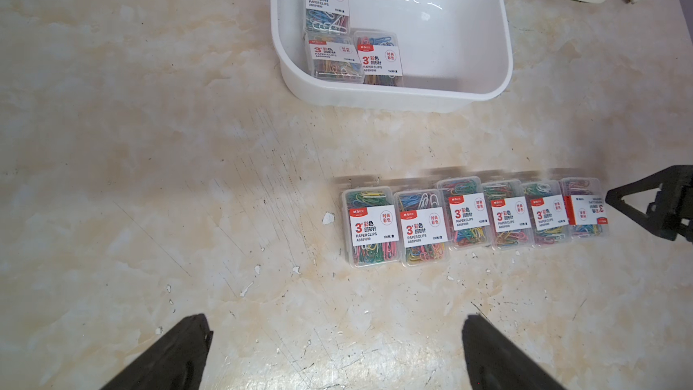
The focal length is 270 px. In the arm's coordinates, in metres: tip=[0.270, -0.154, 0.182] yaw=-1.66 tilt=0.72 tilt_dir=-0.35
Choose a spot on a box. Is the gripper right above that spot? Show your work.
Box: pixel (422, 43)
Spot straight below the gripper: (288, 278)
Offset right in the picture ~ 0.153 m
Offset up in the picture ~ 0.251 m
Picture right, in the arm's axes = (cos(yaw), sin(yaw)) = (cos(-1.66), sin(-1.66)) = (-0.089, -0.996)
Picture up, in the arm's axes = (-sin(yaw), cos(yaw)) = (0.996, -0.089)
Move = offset right * picture right + offset up * picture up = 0.153 * (-0.089, -0.996) + 0.251 * (0.996, -0.089) = (0.236, -0.175) m
Target = tip + move = (0.270, -0.154) + (0.236, -0.175) = (0.506, -0.329) m
Distance to move = sqrt(0.236**2 + (-0.175)**2) = 0.294 m
Lined up (within 0.02 m)? 0.294 >= 0.02, so no
